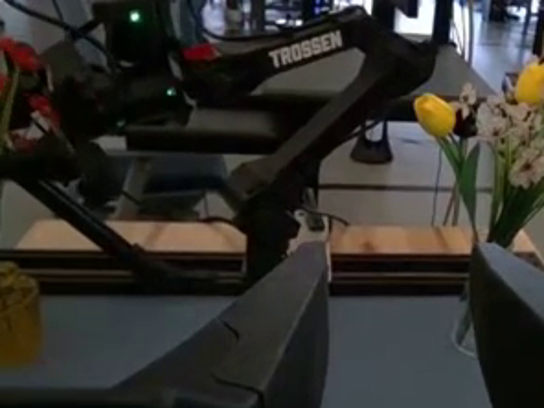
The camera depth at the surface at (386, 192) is 2.88 meters.
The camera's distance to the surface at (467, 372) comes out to 0.65 meters.
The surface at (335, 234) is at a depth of 0.90 meters.
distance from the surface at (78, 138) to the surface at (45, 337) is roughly 0.27 meters
